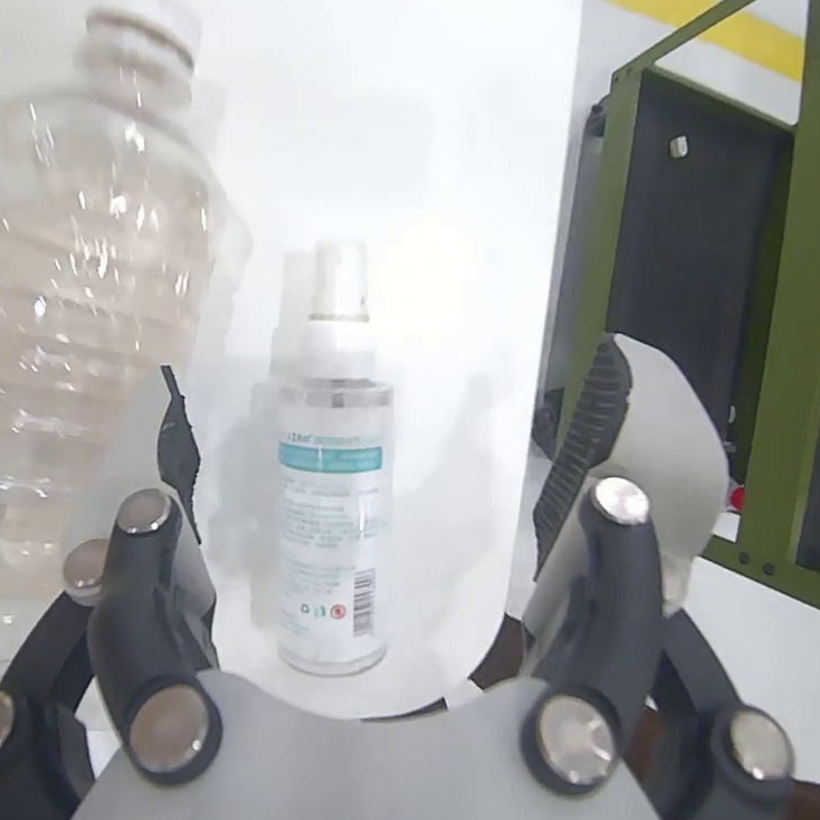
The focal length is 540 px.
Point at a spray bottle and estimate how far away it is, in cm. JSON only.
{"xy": [337, 418], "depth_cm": 16.7}
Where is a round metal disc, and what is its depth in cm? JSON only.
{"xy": [168, 733], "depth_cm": 5.5}
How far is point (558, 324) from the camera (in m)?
0.922
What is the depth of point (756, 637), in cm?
108.2
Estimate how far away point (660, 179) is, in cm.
80.9
